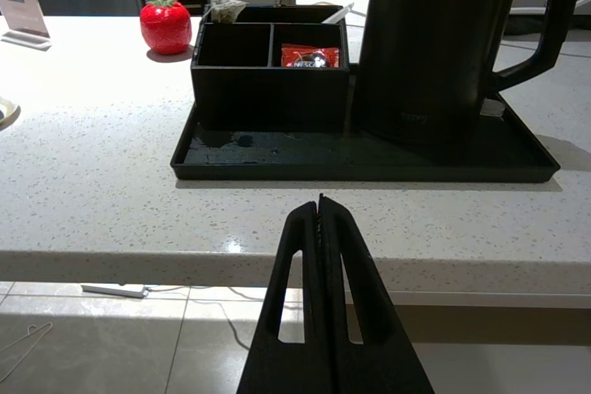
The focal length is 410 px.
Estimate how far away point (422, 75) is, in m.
0.38
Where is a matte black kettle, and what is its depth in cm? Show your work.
Pixel: (428, 80)
Opposite edges: (359, 71), (544, 71)
Size in pixels = 544 − 359 = 185 px
Actual size ≈ 17.6 cm
Distance = focal length × actual size ÷ size in pixels = 410 × 17.6 ÷ 185 = 39.0 cm
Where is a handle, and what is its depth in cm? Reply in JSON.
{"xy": [529, 68], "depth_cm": 39.1}
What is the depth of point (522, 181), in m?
0.38
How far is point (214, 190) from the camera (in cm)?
36.5
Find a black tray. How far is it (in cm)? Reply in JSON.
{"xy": [217, 156], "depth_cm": 39.8}
